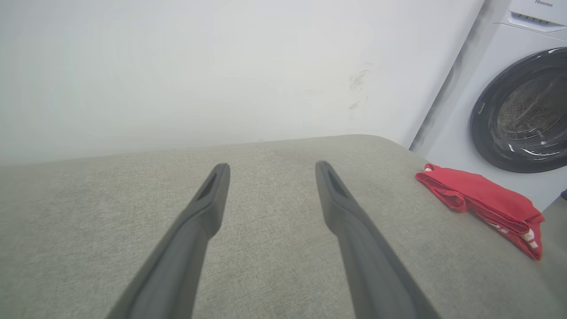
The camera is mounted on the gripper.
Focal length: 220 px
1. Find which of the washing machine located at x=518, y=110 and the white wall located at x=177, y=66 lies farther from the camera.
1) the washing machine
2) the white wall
1
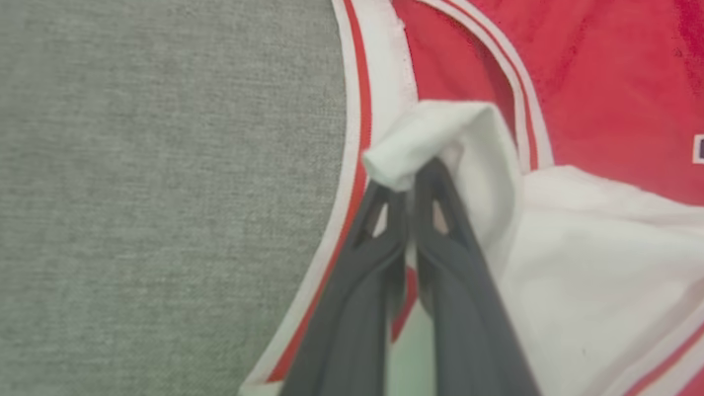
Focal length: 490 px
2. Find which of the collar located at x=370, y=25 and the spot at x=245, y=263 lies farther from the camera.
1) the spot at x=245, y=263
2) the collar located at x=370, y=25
2
